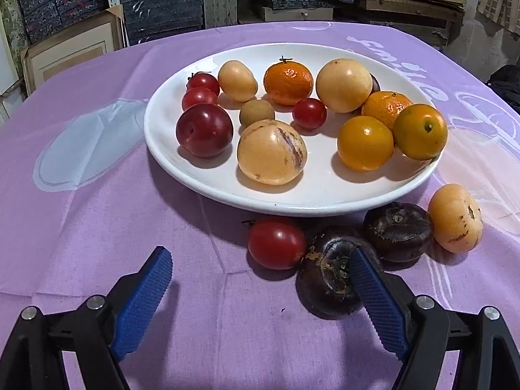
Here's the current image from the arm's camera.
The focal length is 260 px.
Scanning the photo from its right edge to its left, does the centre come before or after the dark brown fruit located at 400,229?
after
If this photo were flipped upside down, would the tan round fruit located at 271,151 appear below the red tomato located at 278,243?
yes
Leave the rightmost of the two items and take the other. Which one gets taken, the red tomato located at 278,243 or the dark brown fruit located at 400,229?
the red tomato
